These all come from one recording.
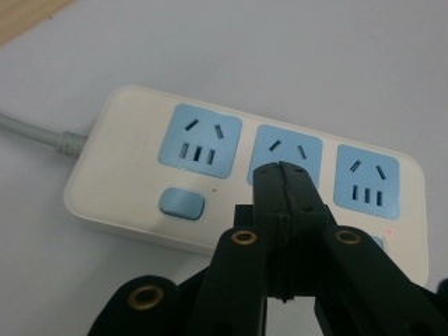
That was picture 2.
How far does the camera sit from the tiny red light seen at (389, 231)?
14.3 centimeters
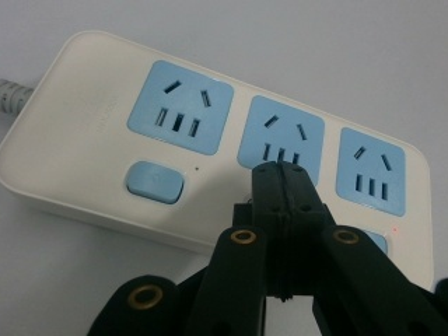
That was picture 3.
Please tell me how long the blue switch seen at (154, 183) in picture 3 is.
1.9 centimeters
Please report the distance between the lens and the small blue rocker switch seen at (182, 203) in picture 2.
13.2 centimeters
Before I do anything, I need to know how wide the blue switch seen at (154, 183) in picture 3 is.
1.2 centimeters
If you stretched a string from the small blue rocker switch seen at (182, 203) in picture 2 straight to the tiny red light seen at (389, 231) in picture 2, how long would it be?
9.7 centimeters
